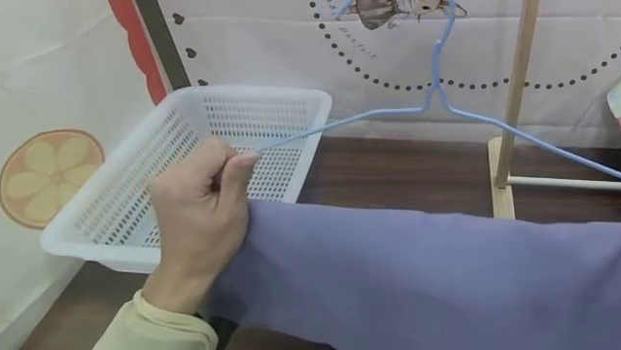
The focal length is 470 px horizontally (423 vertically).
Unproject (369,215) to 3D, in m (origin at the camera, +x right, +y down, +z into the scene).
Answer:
(0.046, 0.035, 0.374)

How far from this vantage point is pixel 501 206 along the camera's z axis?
63.6cm

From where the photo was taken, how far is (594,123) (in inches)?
26.51

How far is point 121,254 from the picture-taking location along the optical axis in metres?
0.689

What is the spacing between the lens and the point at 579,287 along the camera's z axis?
1.080 ft

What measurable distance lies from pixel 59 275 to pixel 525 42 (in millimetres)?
625

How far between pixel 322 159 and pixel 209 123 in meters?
0.203

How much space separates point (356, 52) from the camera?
27.05 inches

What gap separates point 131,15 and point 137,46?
0.049m

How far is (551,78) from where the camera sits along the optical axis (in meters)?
0.657

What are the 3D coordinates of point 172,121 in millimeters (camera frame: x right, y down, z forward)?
(-212, -96, 795)

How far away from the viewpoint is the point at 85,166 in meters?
0.668

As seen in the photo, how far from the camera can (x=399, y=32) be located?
0.648 m

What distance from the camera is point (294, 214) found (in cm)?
38.6

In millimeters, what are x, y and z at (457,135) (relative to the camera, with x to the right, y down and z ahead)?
(231, -66, 727)
